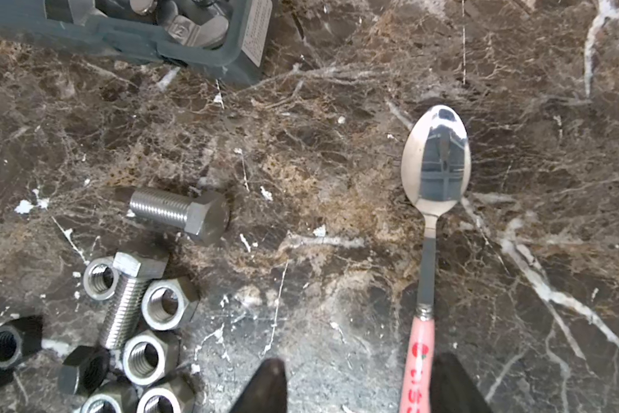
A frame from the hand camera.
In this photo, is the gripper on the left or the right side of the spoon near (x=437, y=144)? left
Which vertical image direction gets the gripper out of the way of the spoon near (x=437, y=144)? down
